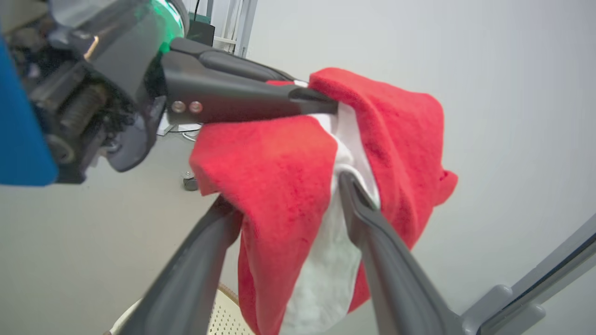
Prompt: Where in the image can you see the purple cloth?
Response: not found

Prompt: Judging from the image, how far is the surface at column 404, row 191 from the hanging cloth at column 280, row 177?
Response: 2.1 inches

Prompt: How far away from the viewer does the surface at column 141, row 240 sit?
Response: 23.9 inches

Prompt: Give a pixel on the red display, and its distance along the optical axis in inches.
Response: no red display in this image

